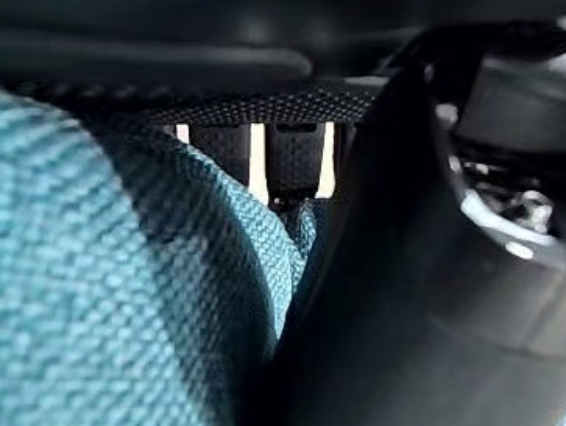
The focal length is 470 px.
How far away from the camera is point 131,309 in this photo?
0.067 m

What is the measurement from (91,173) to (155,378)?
0.098ft

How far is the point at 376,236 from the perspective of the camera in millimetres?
67

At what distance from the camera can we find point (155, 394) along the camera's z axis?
6.7 centimetres

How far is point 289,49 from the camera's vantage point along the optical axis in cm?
6.4

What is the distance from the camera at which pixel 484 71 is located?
0.212 feet

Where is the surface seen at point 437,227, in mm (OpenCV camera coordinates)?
(19, 2, 60)

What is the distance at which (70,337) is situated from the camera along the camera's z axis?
5.9cm

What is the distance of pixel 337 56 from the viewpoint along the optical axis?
0.067m

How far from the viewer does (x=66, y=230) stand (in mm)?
61

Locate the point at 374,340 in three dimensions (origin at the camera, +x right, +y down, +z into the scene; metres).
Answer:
(0.013, 0.018, 0.069)

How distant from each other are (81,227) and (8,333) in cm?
1.5

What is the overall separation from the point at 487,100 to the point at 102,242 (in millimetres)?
57

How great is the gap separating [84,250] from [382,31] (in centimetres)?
4.9

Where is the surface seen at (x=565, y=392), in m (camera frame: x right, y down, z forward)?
(0.038, 0.024, 0.066)

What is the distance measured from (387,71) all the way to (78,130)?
4.8cm

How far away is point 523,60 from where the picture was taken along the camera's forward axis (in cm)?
6.4

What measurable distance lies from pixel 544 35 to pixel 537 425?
0.054 m
